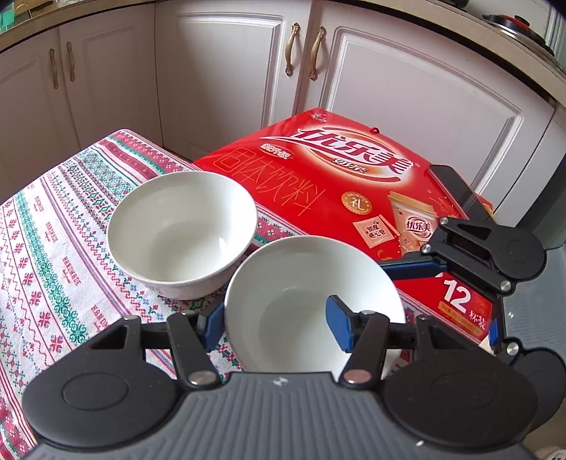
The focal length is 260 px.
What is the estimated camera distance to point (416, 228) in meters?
0.303

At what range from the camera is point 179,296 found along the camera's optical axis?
0.168 meters

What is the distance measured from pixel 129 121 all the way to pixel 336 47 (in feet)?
2.649

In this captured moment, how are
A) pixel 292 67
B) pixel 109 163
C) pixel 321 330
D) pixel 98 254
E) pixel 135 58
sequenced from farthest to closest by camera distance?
pixel 135 58, pixel 292 67, pixel 109 163, pixel 98 254, pixel 321 330

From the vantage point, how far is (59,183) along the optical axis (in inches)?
9.98

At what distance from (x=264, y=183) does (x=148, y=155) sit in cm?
15.8

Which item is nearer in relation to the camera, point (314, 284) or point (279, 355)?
point (279, 355)

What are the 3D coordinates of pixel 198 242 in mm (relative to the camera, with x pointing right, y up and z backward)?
(-73, -5, -229)

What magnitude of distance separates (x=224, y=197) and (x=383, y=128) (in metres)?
0.497

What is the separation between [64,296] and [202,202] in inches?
6.02

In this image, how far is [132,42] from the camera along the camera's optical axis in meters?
0.629

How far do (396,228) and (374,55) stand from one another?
41.7cm

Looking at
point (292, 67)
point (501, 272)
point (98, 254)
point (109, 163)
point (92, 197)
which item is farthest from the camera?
point (292, 67)

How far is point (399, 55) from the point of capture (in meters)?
0.416

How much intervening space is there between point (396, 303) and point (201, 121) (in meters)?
0.911

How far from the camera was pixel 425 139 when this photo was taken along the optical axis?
50.3cm

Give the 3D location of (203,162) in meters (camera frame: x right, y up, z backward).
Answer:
(-0.100, 0.097, -0.324)

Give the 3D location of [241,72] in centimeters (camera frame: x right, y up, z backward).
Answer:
(-11.1, 46.8, -63.6)

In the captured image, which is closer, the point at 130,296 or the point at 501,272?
the point at 501,272

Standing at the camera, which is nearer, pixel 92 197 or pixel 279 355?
pixel 279 355

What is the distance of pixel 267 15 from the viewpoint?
1.570 feet

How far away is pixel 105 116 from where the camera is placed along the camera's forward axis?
732 millimetres

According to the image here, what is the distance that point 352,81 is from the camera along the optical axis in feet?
1.694
